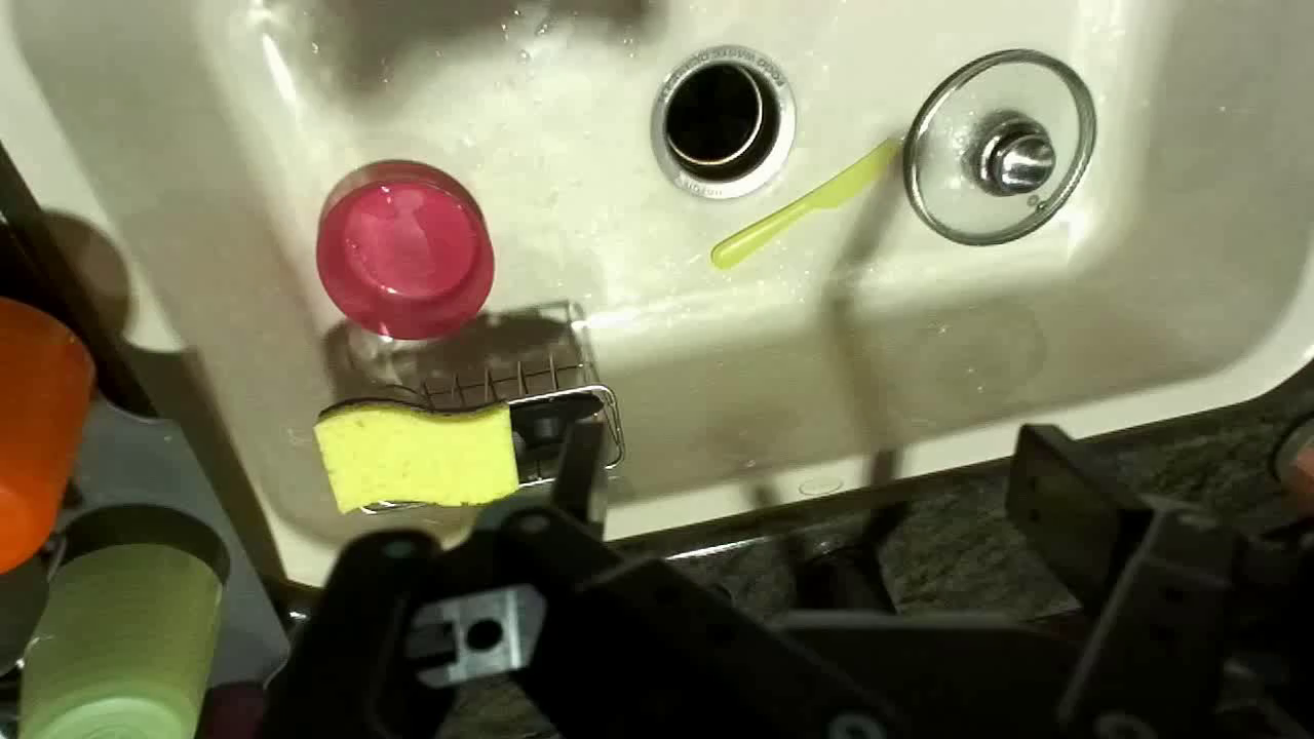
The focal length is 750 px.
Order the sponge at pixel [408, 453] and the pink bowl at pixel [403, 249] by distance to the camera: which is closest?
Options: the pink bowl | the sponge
the sponge
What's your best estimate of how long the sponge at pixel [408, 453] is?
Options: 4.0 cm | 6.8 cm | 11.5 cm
11.5 cm
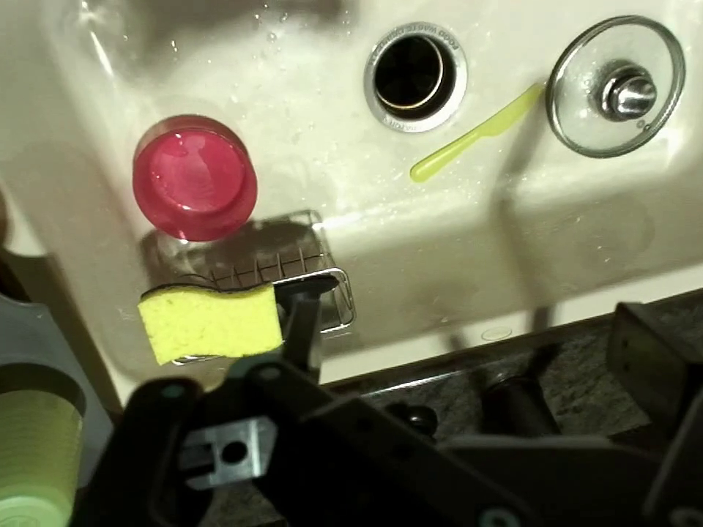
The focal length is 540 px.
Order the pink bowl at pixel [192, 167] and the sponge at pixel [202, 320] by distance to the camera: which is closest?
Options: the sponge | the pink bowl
the sponge
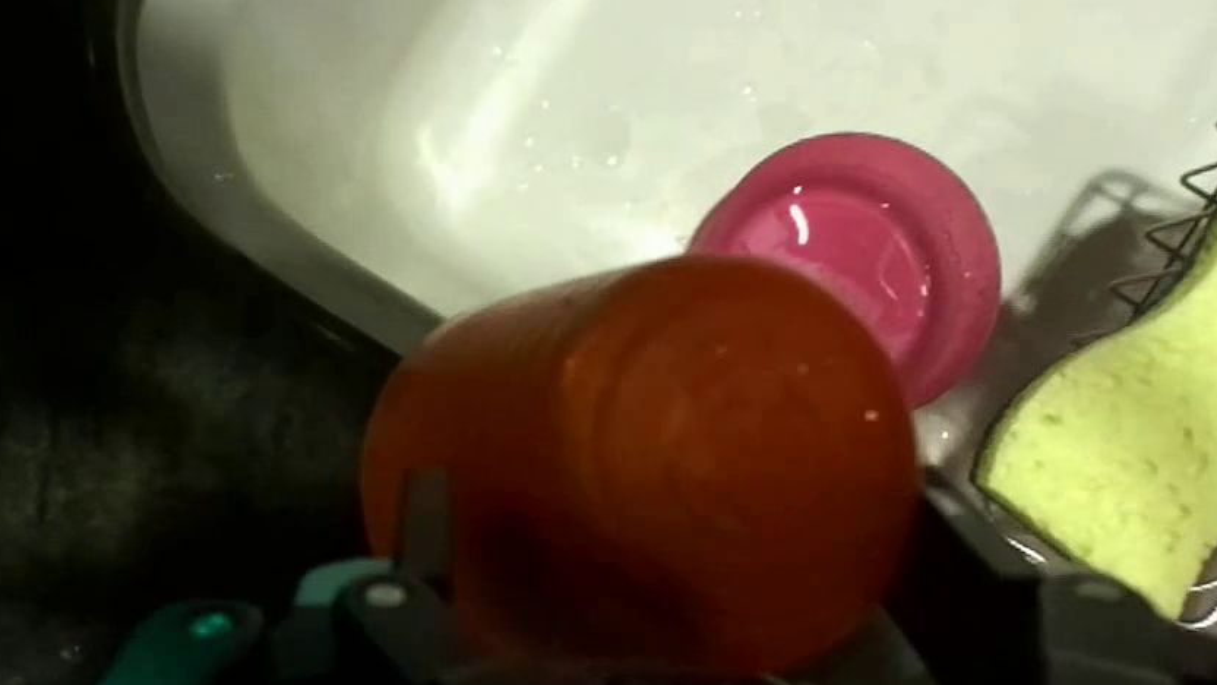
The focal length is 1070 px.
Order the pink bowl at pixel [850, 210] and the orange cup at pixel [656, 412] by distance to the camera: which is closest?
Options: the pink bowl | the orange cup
the orange cup
